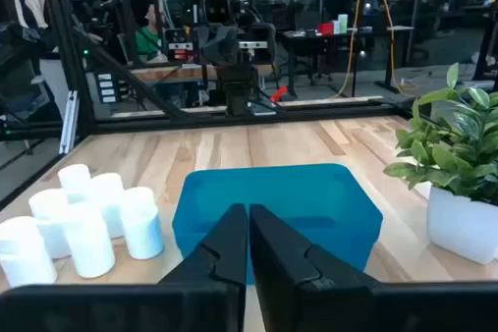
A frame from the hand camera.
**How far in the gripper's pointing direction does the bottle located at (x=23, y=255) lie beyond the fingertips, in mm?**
151 millimetres

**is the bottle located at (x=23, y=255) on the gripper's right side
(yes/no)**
no

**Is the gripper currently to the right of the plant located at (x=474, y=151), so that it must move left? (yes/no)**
no

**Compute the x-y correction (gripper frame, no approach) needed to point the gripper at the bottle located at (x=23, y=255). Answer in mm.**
197 millimetres left, 126 millimetres down

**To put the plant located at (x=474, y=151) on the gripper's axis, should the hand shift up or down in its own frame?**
down

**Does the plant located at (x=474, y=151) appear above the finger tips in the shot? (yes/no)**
yes

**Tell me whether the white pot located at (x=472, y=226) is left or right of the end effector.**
right

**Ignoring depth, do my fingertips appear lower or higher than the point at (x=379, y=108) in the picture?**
lower

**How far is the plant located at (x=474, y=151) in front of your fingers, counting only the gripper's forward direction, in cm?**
17.6 centimetres

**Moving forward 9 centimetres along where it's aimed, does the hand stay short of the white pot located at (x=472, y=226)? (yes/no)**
yes

